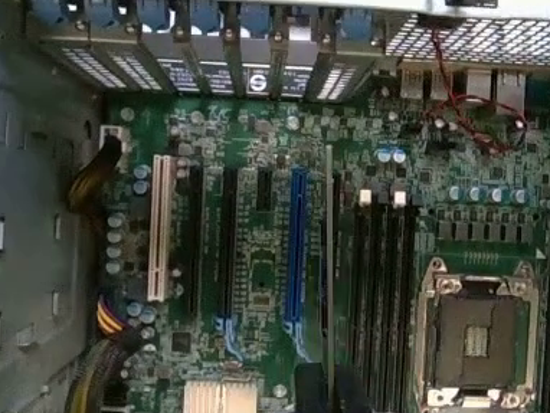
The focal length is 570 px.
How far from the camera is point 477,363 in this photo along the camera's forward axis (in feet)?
1.16

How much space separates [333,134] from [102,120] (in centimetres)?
14.3

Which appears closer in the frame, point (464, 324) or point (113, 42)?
point (113, 42)

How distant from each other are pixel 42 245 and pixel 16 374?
61 mm

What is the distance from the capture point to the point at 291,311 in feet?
1.11

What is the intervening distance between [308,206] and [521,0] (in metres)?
0.18

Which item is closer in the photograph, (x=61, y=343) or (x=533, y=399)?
(x=61, y=343)

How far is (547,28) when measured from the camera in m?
0.22

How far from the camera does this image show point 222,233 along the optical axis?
34.5 cm

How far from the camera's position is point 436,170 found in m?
0.35

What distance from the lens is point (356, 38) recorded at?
238 mm

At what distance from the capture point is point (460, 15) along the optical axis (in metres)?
0.20

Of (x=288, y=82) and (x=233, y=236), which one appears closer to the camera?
(x=288, y=82)

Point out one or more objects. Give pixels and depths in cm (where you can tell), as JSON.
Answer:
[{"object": "ram", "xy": [330, 258]}, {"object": "CPU socket", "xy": [478, 343], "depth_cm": 35.2}]

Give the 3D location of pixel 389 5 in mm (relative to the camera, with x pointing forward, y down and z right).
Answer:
(201, -71, 40)

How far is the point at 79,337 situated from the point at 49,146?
0.12 m

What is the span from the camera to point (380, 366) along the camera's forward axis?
1.144ft

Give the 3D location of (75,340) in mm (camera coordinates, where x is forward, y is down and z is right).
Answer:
(326, 77, -115)
